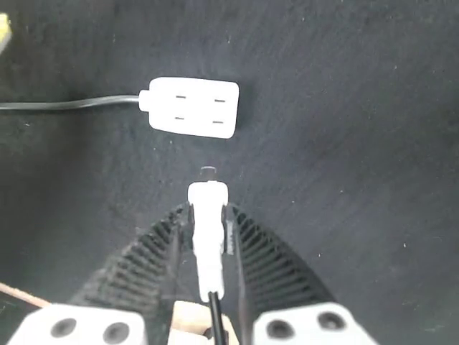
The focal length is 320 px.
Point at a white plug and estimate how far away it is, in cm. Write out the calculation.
Position in the image: (182, 106)
Edges: (139, 101), (236, 111)
Size in pixels = √((236 - 139)² + (111 - 101)²) = 98 px
Real size ≈ 5.6 cm
Depth = focal length × real size / size in pixels = 320 × 5.6 / 98 = 18.3 cm
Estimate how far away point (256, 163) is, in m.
0.208
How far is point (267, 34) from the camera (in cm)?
18.3
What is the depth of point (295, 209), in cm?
21.8
